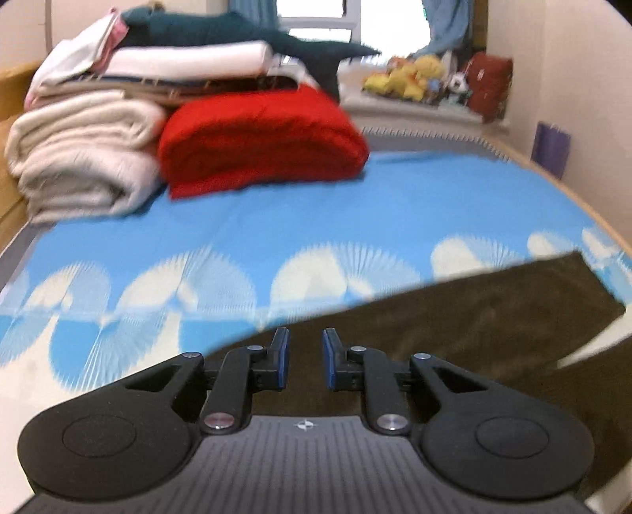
### How far into the scene is the brown cloth at (474, 312), counting from the camera?
429 mm

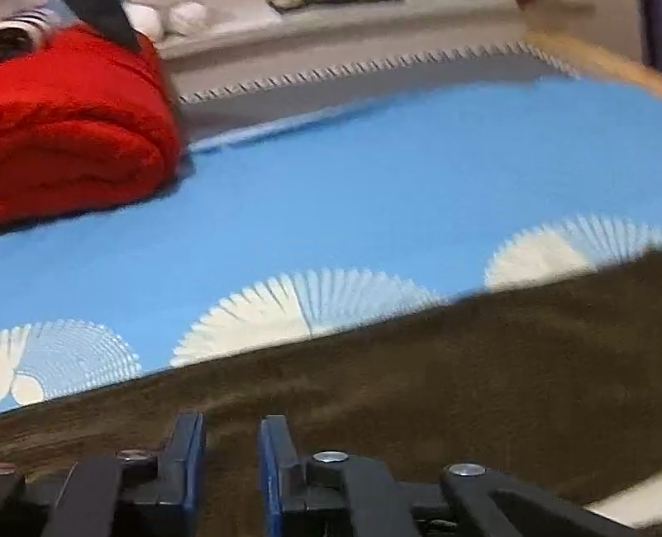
### How far into the scene is the folded red blanket at (9, 143), counting from the camera?
792 mm

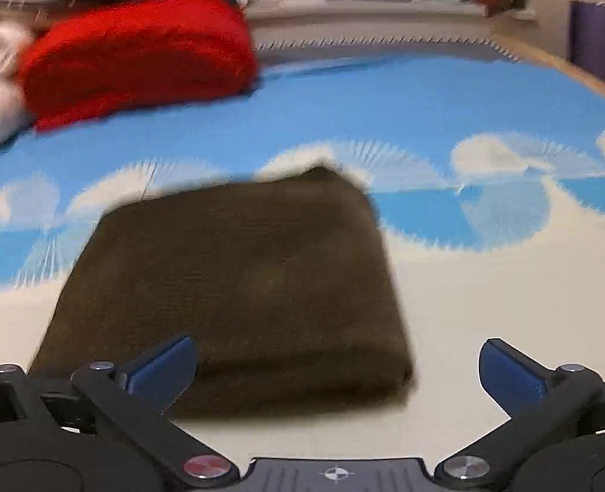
### How far into the scene is the red blanket at (137, 48), counting from the camera?
866 mm

